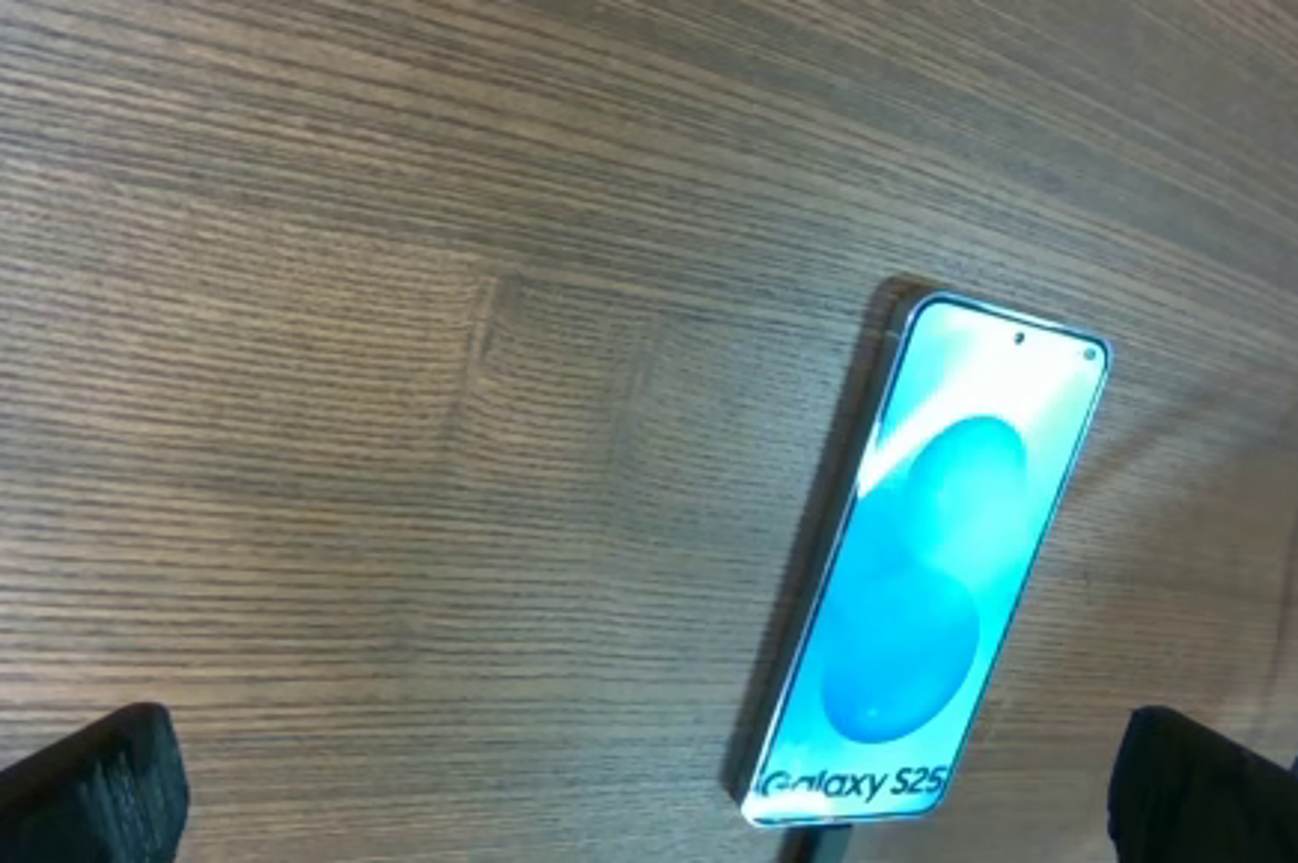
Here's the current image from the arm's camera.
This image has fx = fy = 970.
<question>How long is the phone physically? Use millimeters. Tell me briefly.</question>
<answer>Somewhere around 143mm.</answer>
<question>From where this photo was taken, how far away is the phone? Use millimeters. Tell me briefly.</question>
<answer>I'd say 234mm.</answer>
